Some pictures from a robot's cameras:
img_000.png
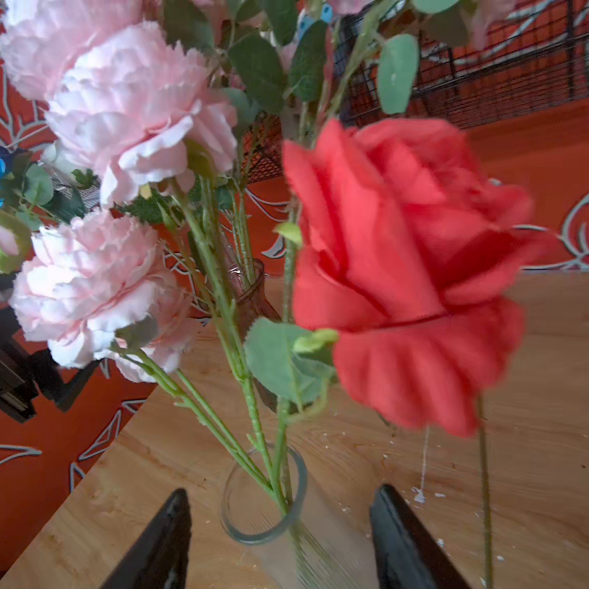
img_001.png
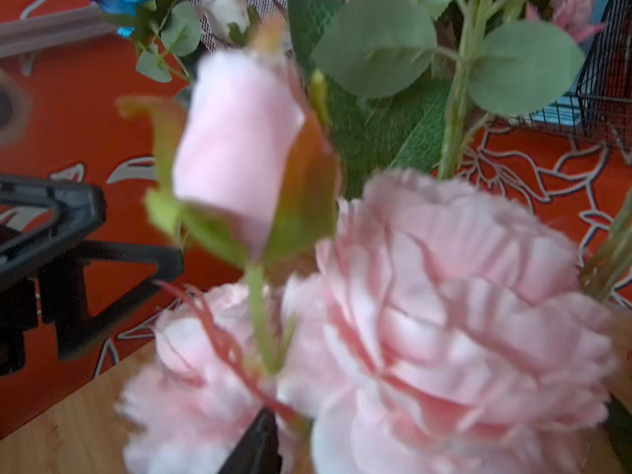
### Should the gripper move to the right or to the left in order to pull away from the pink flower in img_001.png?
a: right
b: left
a

